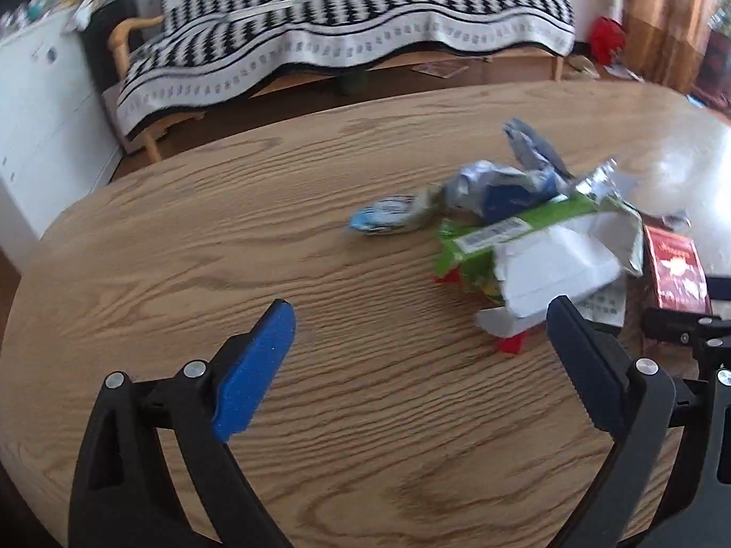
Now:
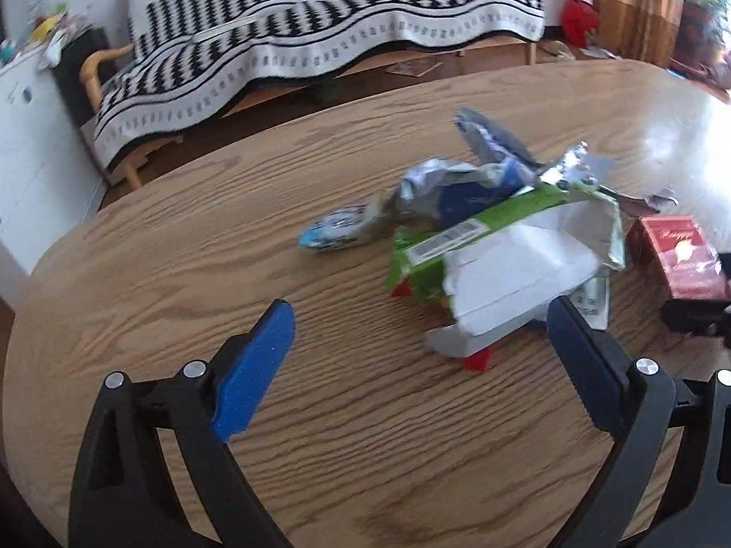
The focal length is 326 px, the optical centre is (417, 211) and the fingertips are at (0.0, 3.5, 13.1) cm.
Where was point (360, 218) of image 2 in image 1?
[408, 207]
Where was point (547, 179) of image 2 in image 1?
[580, 190]
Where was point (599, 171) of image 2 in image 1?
[623, 188]
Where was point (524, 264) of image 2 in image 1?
[560, 261]
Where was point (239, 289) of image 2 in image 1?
[280, 265]
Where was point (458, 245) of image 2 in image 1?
[506, 239]
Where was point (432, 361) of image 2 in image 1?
[470, 343]
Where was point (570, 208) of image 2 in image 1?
[600, 217]
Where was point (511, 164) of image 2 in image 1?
[552, 173]
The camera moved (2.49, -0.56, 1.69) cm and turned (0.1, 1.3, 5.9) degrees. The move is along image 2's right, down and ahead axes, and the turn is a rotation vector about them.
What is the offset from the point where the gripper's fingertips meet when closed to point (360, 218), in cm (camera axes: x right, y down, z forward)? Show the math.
In image 1: (408, 207)
Lens distortion: small
With the camera's turn undone = (408, 207) rotated by (-0.1, -1.3, -5.9) degrees = (400, 209)
Parallax in x = 400 - 360 = 40 px
Pixels from centre = 400 - 417 = -17 px
Depth = (focal length * move right - pixels from centre * move ahead) / parallax = (326 * 2.49 - (-17) * 1.69) / 40 = (811.74 - (-28.73)) / 40 = 840.47 / 40 = 21.0 cm
Right of the camera = (x - centre x) * depth / focal length = (360 - 417) * 21.0 / 326 = -3.7 cm
Down from the camera = (y - centre y) * depth / focal length = (218 - 211) * 21.0 / 326 = 0.5 cm
From the fingertips = (right, down, depth) - fingertips = (-3.7, 0.5, 21.0) - (0.0, 3.5, 13.1) = (-3.7, -3.0, 7.9) cm
Between the fingers? no
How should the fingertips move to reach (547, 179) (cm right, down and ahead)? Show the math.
In image 1: (580, 190)
Lens distortion: too large to triangulate
Estimated depth ~ 18.8 cm
Right of the camera ~ 7.9 cm
Down from the camera ~ -1.9 cm
From the fingertips = (right, down, depth) - fingertips = (7.9, -1.9, 18.8) - (0.0, 3.5, 13.1) = (7.9, -5.4, 5.7) cm
Between the fingers? no
